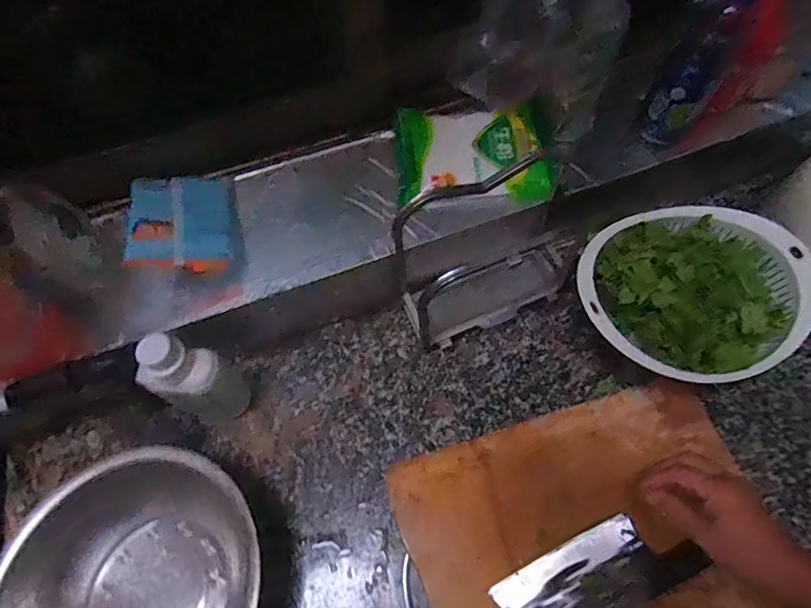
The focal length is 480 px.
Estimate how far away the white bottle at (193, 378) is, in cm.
56.3
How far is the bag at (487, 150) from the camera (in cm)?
61.8
